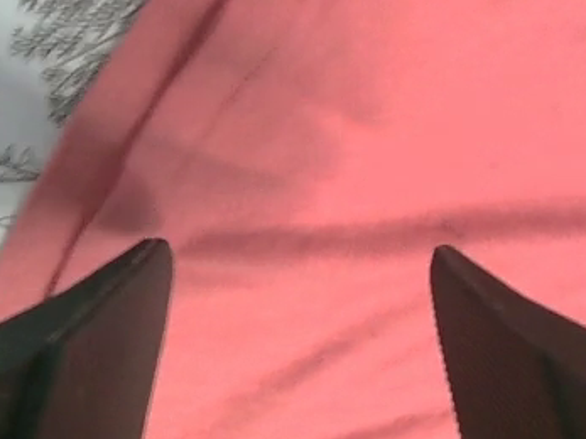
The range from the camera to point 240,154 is six inches.
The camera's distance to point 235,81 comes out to six inches.
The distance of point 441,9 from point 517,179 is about three inches.
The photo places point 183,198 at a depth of six inches.
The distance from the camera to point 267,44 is six inches.
